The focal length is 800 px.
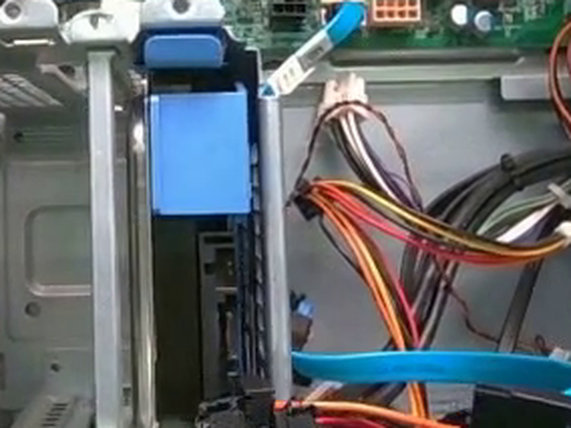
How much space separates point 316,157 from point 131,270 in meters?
0.157

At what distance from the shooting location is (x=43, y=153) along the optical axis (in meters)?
0.320

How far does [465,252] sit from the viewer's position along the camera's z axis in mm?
266

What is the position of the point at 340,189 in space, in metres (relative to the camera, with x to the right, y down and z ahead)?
(0.018, -0.009, 0.272)

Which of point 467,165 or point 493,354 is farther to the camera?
point 467,165

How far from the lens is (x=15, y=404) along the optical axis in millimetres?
318

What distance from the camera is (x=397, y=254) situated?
0.299 metres

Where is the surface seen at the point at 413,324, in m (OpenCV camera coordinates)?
(0.041, 0.035, 0.268)

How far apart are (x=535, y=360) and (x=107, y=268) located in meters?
0.100

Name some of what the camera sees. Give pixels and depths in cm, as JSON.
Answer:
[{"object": "disk", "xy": [218, 308], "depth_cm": 17.9}]

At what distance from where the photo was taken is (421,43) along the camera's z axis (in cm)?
32.5

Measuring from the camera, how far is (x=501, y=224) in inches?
12.84

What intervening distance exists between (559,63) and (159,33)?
0.674 feet

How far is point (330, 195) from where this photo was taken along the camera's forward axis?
27.3 centimetres

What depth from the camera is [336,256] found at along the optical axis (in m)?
0.332

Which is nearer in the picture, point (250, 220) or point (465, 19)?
point (250, 220)

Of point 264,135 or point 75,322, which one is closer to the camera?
point 264,135

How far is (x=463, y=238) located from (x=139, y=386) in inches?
5.00
